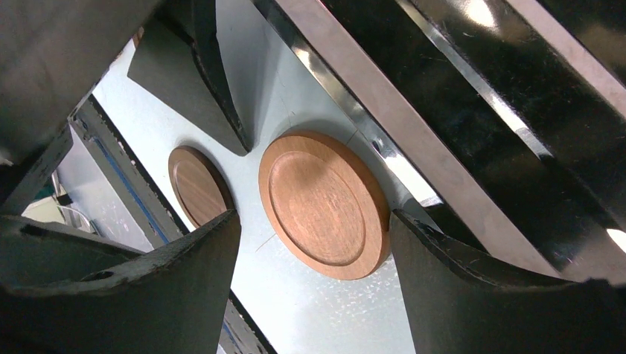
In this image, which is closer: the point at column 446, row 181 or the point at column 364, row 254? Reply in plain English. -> The point at column 446, row 181 is nearer.
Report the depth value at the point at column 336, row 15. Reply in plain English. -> Close to 13.0 cm.
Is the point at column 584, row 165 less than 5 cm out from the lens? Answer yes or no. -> No.
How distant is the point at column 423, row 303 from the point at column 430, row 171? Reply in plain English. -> I'd say 5.0 cm.
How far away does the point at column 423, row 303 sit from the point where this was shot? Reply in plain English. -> I'd say 10.5 cm.
